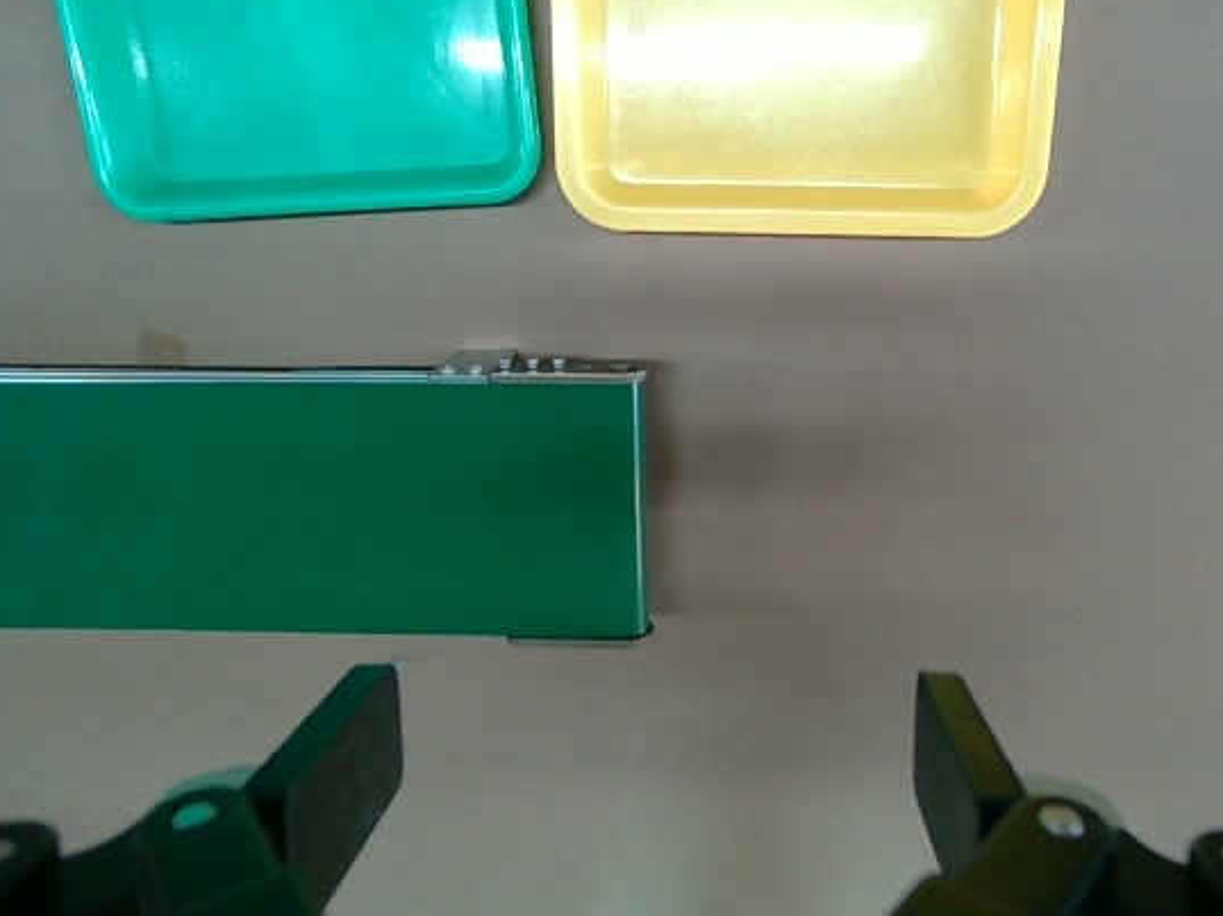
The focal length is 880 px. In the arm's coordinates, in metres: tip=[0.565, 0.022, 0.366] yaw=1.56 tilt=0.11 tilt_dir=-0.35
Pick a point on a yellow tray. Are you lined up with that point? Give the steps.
Yellow tray: pixel (805, 17)
Where the gripper would land: (721, 341)
Gap right in the picture ≈ 0.048 m
Gap up in the picture ≈ 0.181 m
Picture right, in the arm's axes = (cos(yaw), sin(yaw)) = (cos(1.56), sin(1.56)) = (0.011, 1.000)
Picture up, in the arm's axes = (-sin(yaw), cos(yaw)) = (-1.000, 0.011)
Move = gap right * picture right + gap up * picture up = 0.048 * (0.011, 1.000) + 0.181 * (-1.000, 0.011) = (-0.180, 0.050) m
New position = tip + move = (0.565, 0.022) + (-0.180, 0.050) = (0.385, 0.072) m
Distance to move = sqrt((-0.180)^2 + 0.050^2) = 0.187 m
Lined up (within 0.02 m)? 0.187 >= 0.02, so no
